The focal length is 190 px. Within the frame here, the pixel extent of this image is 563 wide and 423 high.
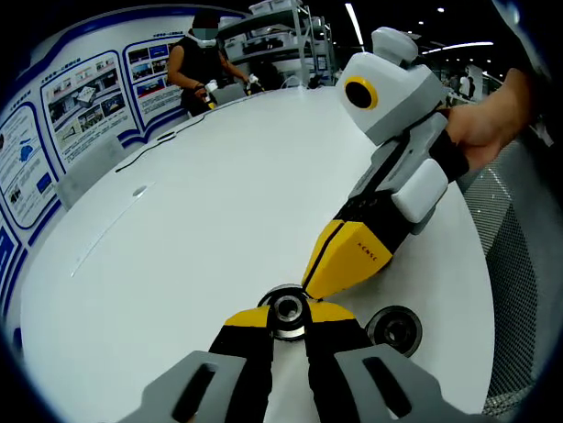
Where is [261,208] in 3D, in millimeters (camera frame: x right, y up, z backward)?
(-24, 3, -234)

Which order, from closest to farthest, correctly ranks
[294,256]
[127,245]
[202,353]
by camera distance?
[202,353] < [294,256] < [127,245]

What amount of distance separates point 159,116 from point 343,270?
2519 millimetres

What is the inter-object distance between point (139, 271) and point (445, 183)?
0.291 meters

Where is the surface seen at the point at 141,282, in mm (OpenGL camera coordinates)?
(-161, -80, -170)

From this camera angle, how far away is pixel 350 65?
101mm

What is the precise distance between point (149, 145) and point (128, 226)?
669 mm

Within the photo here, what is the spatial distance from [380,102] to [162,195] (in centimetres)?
35.4

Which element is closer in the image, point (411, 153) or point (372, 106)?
point (411, 153)

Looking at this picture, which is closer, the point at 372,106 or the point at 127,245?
the point at 372,106

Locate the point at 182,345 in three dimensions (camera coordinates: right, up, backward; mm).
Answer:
(-83, -110, -117)

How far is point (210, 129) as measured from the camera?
24.34 inches

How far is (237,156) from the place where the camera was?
1.214 feet

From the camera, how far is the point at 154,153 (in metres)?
0.574

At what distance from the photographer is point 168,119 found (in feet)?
6.232

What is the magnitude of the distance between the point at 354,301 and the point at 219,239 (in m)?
0.150

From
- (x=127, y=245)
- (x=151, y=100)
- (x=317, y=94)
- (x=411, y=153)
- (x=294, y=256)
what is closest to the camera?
(x=411, y=153)

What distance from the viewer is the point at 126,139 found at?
1476mm

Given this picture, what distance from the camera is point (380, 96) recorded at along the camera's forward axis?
10.1 centimetres

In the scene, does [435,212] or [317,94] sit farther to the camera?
[317,94]

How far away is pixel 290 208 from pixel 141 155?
0.739 m

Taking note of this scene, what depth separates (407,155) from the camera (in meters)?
0.091

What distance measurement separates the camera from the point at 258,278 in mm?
163
